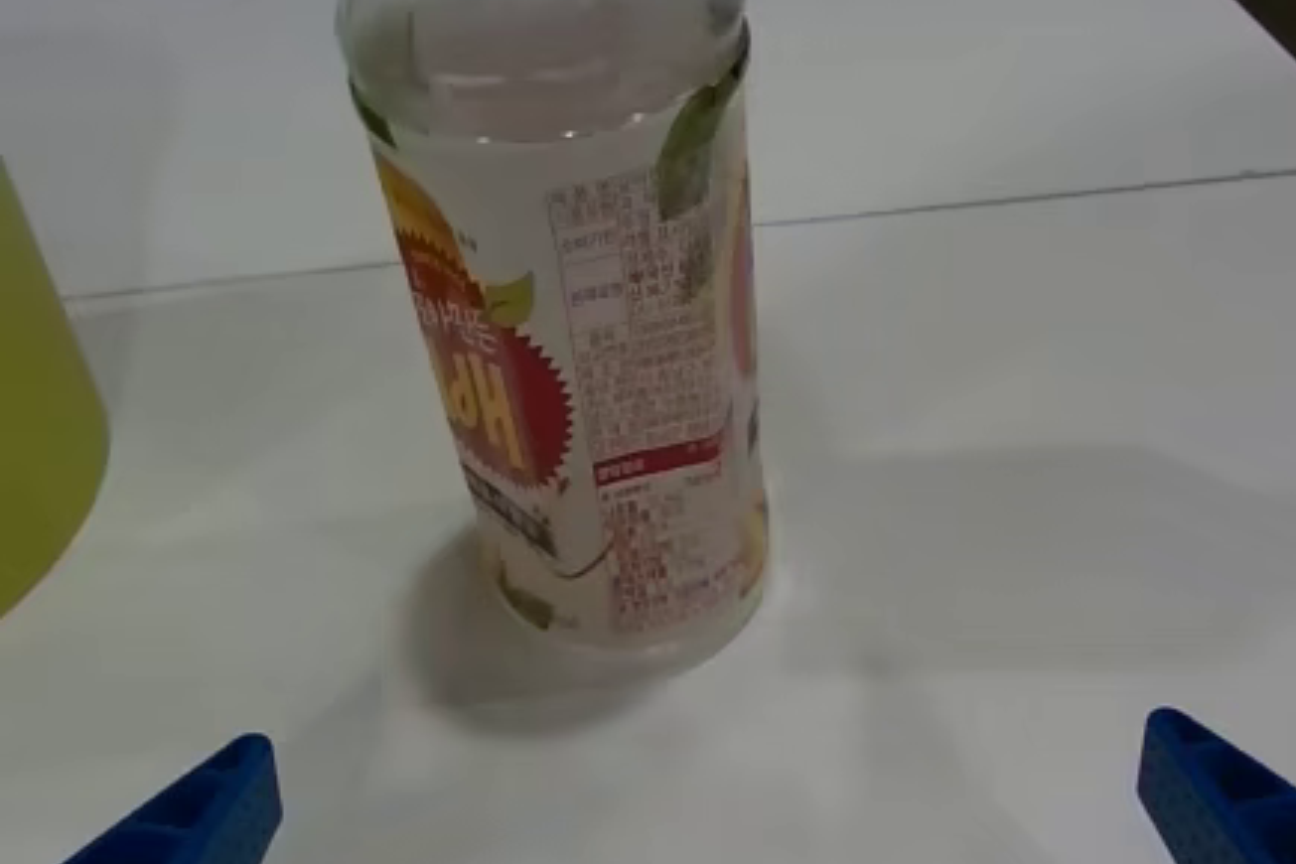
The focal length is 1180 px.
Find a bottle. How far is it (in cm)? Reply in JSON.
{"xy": [555, 153], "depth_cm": 18.0}
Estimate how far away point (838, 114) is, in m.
0.460
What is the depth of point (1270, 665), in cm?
26.4
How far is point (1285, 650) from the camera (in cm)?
26.7
